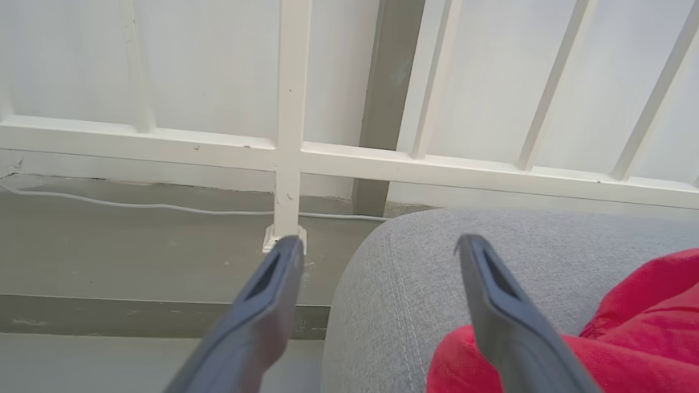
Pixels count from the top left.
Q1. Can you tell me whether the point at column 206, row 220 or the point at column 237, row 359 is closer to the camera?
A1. the point at column 237, row 359

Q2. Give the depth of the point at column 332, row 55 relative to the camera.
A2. 78.3 cm

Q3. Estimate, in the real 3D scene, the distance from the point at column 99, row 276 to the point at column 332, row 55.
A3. 55.2 cm

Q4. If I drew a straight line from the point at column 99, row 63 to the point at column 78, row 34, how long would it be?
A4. 5.6 cm

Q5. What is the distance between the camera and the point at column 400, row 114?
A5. 77.5 cm

